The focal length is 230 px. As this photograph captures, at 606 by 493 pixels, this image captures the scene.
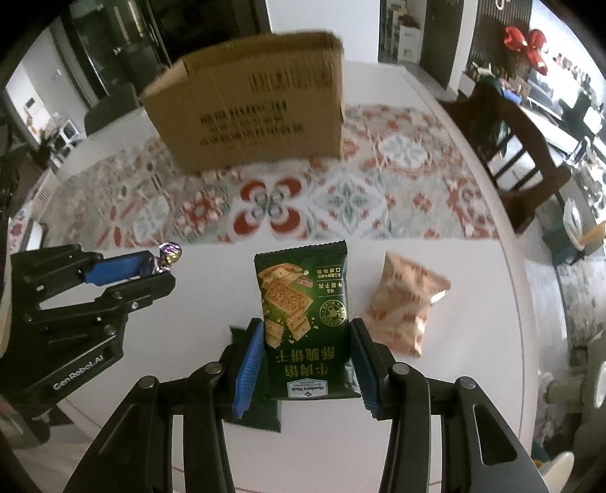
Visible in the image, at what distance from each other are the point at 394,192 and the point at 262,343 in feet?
0.746

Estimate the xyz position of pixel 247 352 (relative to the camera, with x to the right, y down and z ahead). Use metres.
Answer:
(-0.023, 0.035, 0.083)

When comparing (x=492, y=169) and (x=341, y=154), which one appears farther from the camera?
(x=492, y=169)

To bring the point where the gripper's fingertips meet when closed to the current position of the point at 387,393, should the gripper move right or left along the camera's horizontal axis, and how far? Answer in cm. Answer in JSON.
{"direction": "right", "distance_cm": 2.5}

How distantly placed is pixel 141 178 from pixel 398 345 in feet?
1.484

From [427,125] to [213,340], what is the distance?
0.437m

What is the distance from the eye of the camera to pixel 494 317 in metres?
0.181

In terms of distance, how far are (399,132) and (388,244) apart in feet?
0.676

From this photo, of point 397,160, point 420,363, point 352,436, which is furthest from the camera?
point 397,160

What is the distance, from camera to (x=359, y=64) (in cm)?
45.0

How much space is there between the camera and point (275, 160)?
0.287 meters

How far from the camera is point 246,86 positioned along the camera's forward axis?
18.0cm

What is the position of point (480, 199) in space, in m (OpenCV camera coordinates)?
(0.232, -0.083, 0.242)

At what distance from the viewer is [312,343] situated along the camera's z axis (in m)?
0.107

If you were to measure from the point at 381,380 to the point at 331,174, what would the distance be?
0.250 meters

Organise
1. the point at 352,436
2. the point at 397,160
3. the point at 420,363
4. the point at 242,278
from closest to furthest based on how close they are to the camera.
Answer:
the point at 352,436 → the point at 420,363 → the point at 242,278 → the point at 397,160

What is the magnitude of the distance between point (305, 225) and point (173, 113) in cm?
20.6

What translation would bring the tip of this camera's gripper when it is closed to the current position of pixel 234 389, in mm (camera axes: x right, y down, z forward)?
(-25, 6, -63)

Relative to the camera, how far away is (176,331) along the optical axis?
0.673 feet

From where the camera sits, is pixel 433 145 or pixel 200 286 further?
pixel 433 145

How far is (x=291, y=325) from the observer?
110mm

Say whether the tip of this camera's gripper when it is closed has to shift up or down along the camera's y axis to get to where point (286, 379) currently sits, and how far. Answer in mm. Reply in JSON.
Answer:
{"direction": "down", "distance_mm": 22}

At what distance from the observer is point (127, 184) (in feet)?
1.055

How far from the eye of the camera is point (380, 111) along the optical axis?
331 mm

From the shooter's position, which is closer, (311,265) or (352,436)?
(311,265)

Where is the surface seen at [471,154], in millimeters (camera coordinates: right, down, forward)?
(265, -171, 277)

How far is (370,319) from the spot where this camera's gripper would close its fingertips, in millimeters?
76
